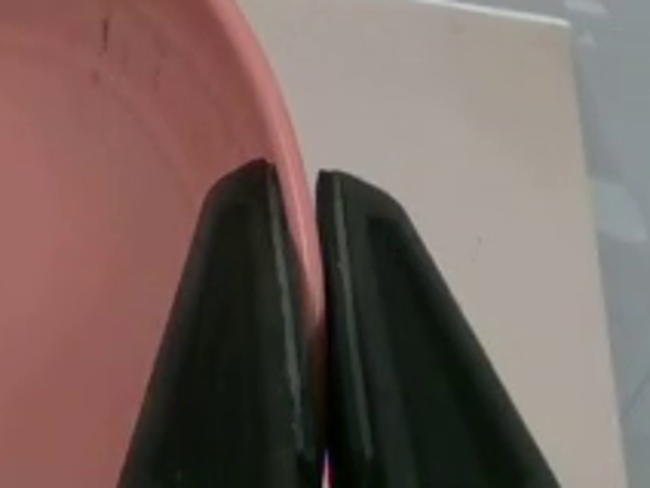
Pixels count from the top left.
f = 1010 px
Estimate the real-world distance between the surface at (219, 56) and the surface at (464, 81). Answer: The surface at (219, 56) and the surface at (464, 81) sit about 20.3 in from each other.
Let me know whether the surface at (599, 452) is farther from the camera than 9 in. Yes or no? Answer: Yes.
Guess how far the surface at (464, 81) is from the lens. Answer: The range from the camera to the surface at (464, 81) is 24.9 in.
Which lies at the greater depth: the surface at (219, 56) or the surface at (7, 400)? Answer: Of the surface at (219, 56) and the surface at (7, 400), the camera is farther from the surface at (7, 400).
